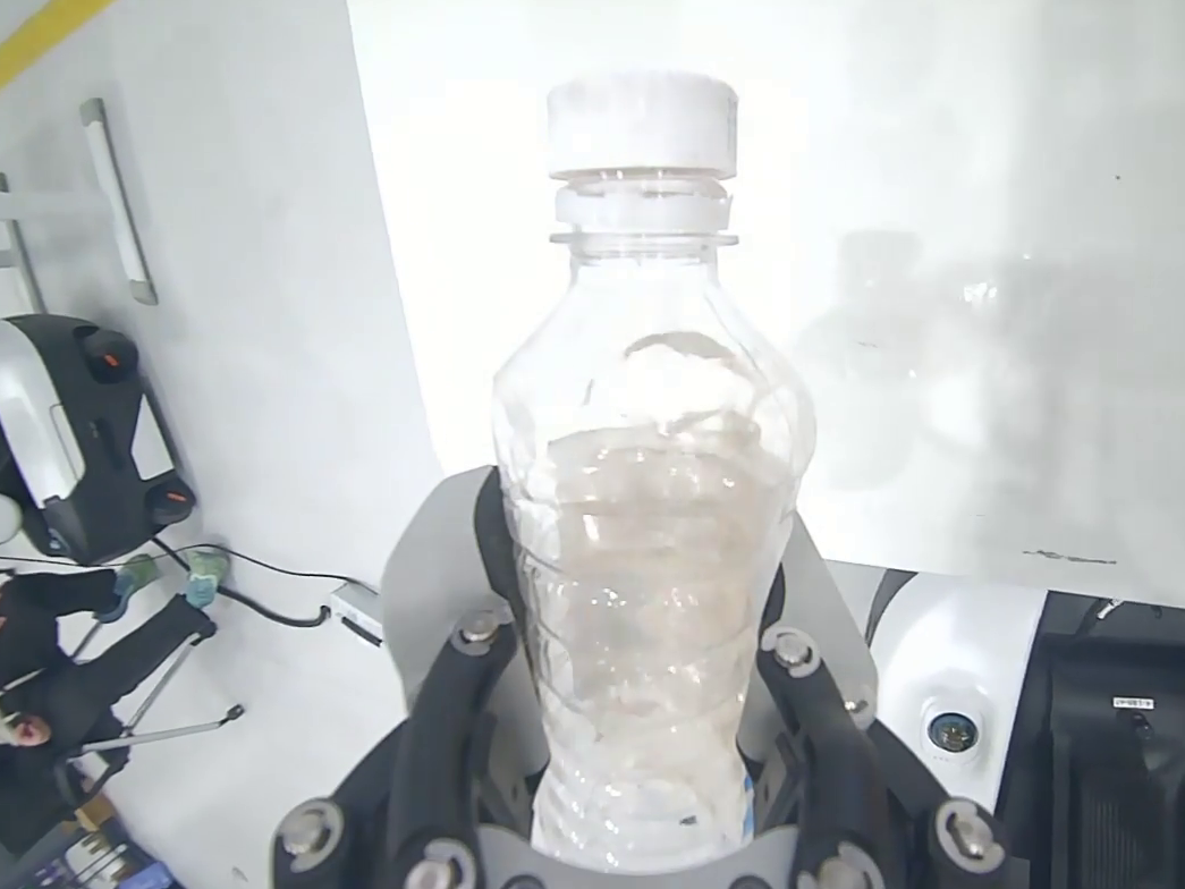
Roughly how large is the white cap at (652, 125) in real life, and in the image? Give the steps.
Actual size ~ 3.0 cm
Opposite edges: (549, 125), (735, 125)
Apparent size = 735 - 549 = 186 px
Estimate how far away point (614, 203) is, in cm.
8.4
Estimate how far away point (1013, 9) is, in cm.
17.4
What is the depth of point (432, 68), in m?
0.258
